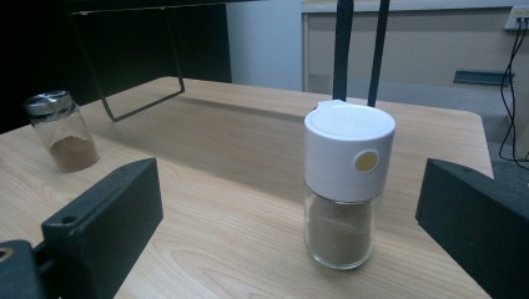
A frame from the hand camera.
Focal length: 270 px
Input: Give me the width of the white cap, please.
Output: 69 mm
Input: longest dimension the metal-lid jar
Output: 144 mm
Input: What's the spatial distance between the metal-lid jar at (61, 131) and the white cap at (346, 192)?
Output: 483 mm
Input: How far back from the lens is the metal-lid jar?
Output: 462 mm
